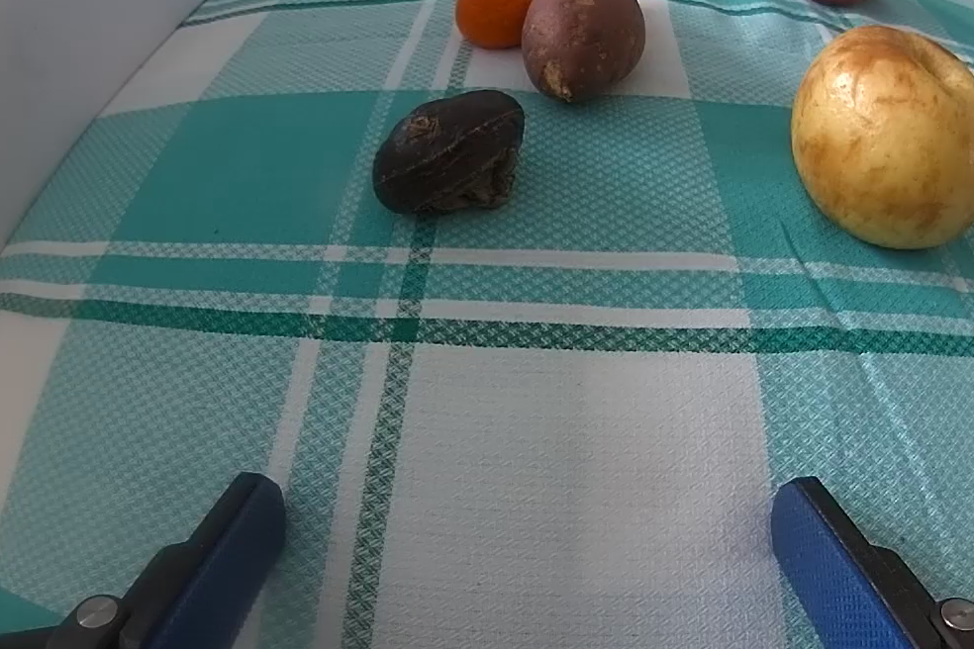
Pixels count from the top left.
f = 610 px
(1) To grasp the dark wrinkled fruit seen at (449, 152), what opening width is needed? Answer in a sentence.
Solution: The real width of the dark wrinkled fruit seen at (449, 152) is roughly 3.6 cm.
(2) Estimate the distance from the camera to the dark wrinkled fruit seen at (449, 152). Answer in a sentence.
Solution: From the lens, the dark wrinkled fruit seen at (449, 152) is about 14.0 cm away.
